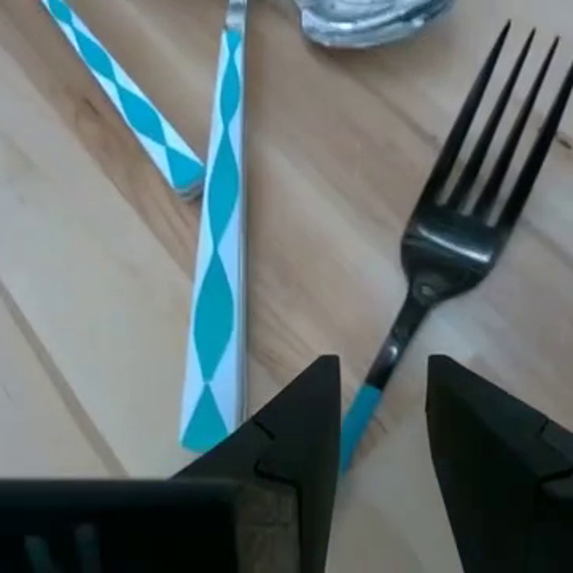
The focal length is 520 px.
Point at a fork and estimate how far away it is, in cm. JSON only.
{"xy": [454, 239], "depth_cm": 13.2}
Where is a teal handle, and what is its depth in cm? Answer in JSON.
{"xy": [358, 414], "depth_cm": 12.6}
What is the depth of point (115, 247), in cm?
15.0
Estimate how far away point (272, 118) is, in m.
0.155
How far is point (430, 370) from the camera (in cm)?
10.0
